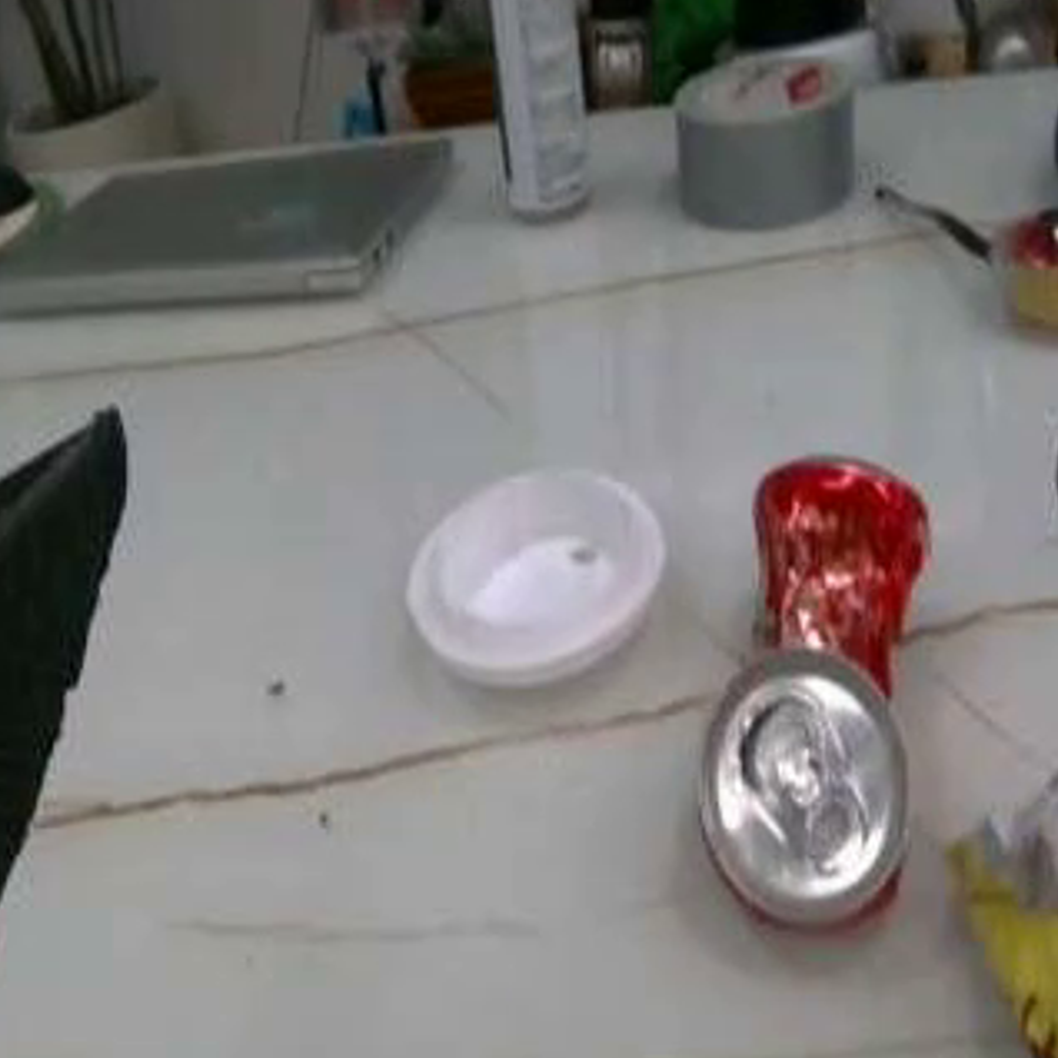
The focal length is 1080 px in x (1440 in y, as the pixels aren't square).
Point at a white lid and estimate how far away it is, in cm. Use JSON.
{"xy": [533, 580], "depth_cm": 41.1}
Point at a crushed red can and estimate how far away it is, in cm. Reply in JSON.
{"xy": [800, 760], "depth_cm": 28.6}
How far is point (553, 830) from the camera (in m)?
0.329
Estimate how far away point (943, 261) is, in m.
0.550
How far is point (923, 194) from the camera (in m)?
0.612
